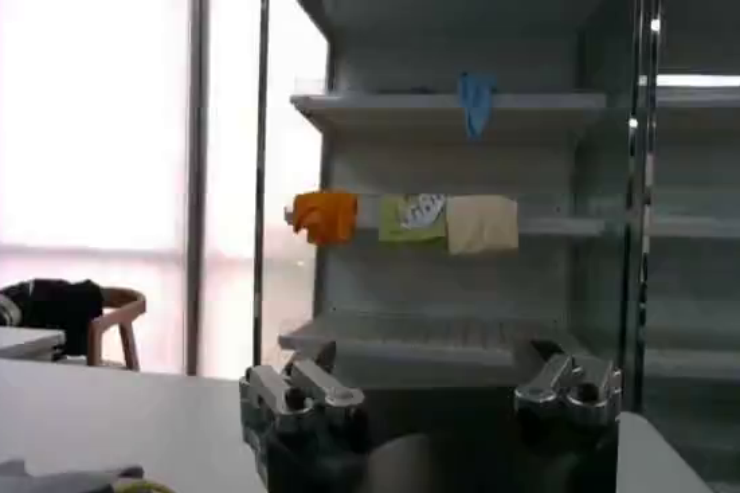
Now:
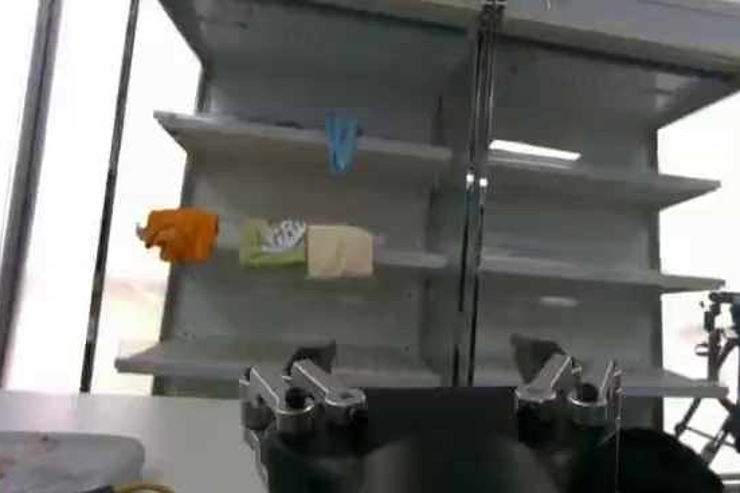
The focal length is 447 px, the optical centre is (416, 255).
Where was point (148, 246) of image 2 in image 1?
[296, 230]
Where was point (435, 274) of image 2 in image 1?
[589, 241]
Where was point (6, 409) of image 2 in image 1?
[194, 399]
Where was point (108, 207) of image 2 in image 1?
[260, 197]
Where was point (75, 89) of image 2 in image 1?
[225, 87]
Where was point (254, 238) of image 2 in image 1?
[393, 215]
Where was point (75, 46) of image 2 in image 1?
[222, 46]
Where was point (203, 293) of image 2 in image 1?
[348, 271]
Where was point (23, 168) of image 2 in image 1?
[194, 165]
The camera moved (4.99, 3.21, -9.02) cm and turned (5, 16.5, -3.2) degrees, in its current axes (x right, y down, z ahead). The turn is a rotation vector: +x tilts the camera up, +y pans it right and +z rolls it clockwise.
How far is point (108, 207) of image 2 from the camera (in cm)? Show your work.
Same point in image 1: (260, 197)
Lens distortion: small
Corrected for the turn = (260, 197) rotated by (-5, -16.5, 3.2) degrees = (100, 217)
Shift in y = 217 - 207 = 10 px
Pixels from centre = 217 - 255 = -38 px
Depth = (focal length · move down - pixels from centre · move ahead) / shift = (447 · 3.21 - (-38) · (-9.02)) / 10 = (1434.87 - 342.76) / 10 = 1092.11 / 10 = 109.2 cm
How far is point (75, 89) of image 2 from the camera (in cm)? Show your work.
Same point in image 1: (225, 87)
Lens distortion: small
Corrected for the turn = (225, 87) rotated by (-5, -16.5, 3.2) degrees = (67, 88)
Shift in x = 67 - 75 = -8 px, too small to triangulate
Depth by eye ≈ 178.4 cm
